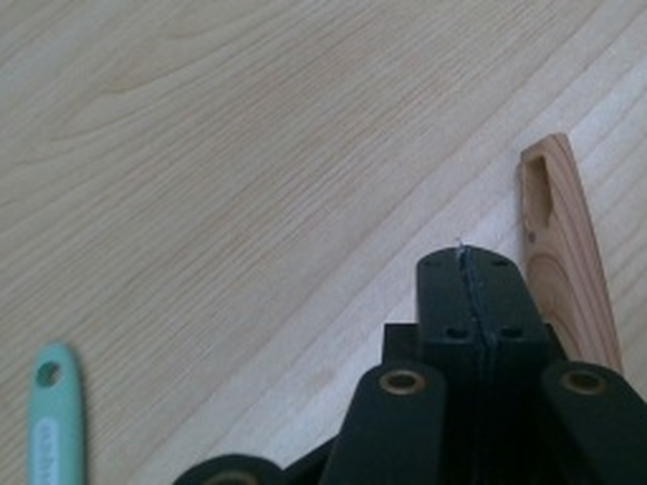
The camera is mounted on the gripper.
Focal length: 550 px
1. Range to the teal handle at pixel (59, 453) (metres)?
About 0.159 metres from the camera.
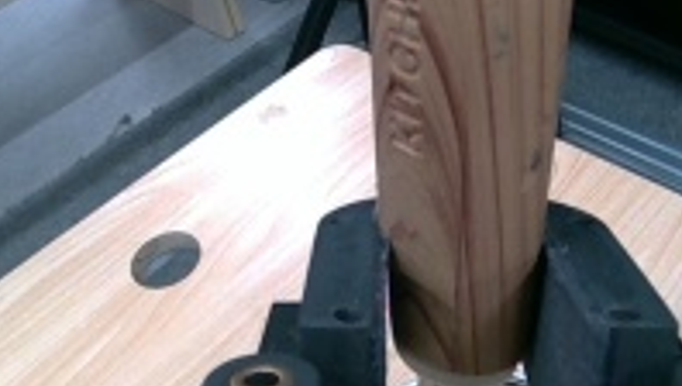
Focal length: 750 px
2. Range to the wooden handle at pixel (480, 67) (metres)?
About 0.078 metres from the camera.
